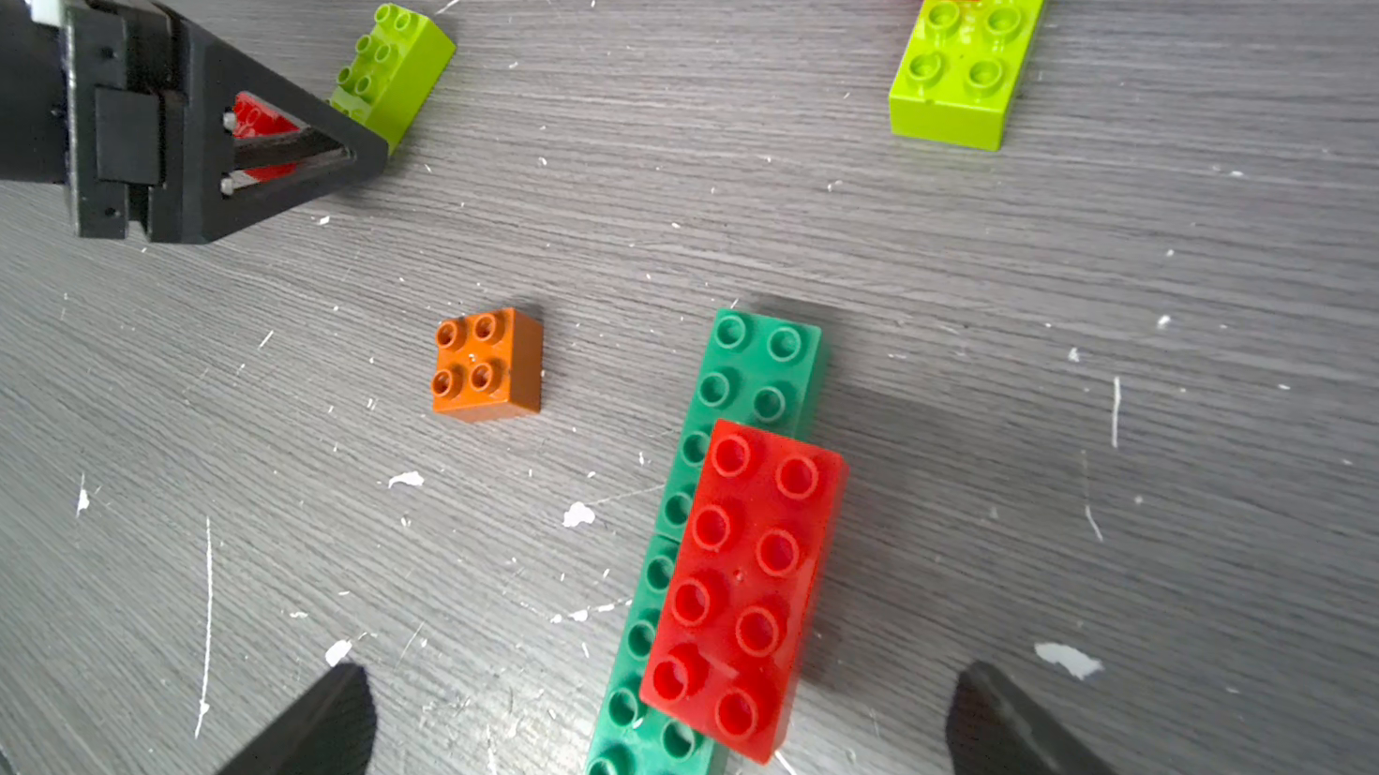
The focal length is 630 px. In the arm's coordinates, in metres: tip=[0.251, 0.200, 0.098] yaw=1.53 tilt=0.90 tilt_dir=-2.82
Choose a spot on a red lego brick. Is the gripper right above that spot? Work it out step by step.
Red lego brick: at (720, 677)
Going straight down, the gripper lands at: (771, 660)
Gap right in the image ~ -0.012 m
Gap up in the image ~ -0.003 m
Image right, in the arm's axes = (cos(yaw), sin(yaw)) = (cos(1.53), sin(1.53)) = (0.041, 0.999)
Image up, in the arm's axes = (-sin(yaw), cos(yaw)) = (-0.999, 0.041)
Move = gap right * image right + gap up * image up = -0.012 * (0.041, 0.999) + (-0.003) * (-0.999, 0.041) = (0.003, -0.012) m
New position = tip + move = (0.251, 0.200) + (0.003, -0.012) = (0.254, 0.188) m
Length of the move = sqrt(0.003**2 + (-0.012)**2) = 0.012 m
Lined up (within 0.02 m)? 0.012 < 0.02, so yes
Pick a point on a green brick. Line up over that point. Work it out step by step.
Green brick: at (970, 37)
Going straight down, the gripper lands at: (771, 660)
Gap right in the image ~ 0.063 m
Gap up in the image ~ 0.152 m
Image right, in the arm's axes = (cos(yaw), sin(yaw)) = (cos(1.53), sin(1.53)) = (0.041, 0.999)
Image up, in the arm's axes = (-sin(yaw), cos(yaw)) = (-0.999, 0.041)
Move = gap right * image right + gap up * image up = 0.063 * (0.041, 0.999) + 0.152 * (-0.999, 0.041) = (-0.149, 0.069) m
New position = tip + move = (0.251, 0.200) + (-0.149, 0.069) = (0.102, 0.269) m
Length of the move = sqrt((-0.149)**2 + 0.069**2) = 0.164 m
Already lined up (within 0.02 m)? 0.164 >= 0.02, so no
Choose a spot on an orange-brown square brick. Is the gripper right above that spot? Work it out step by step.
Orange-brown square brick: at (489, 349)
Going straight down, the gripper lands at: (771, 660)
Gap right in the image ~ -0.099 m
Gap up in the image ~ 0.085 m
Image right, in the arm's axes = (cos(yaw), sin(yaw)) = (cos(1.53), sin(1.53)) = (0.041, 0.999)
Image up, in the arm's axes = (-sin(yaw), cos(yaw)) = (-0.999, 0.041)
Move = gap right * image right + gap up * image up = -0.099 * (0.041, 0.999) + 0.085 * (-0.999, 0.041) = (-0.089, -0.095) m
New position = tip + move = (0.251, 0.200) + (-0.089, -0.095) = (0.162, 0.105) m
Length of the move = sqrt((-0.089)**2 + (-0.095)**2) = 0.130 m
Lined up (within 0.02 m)? 0.130 >= 0.02, so no
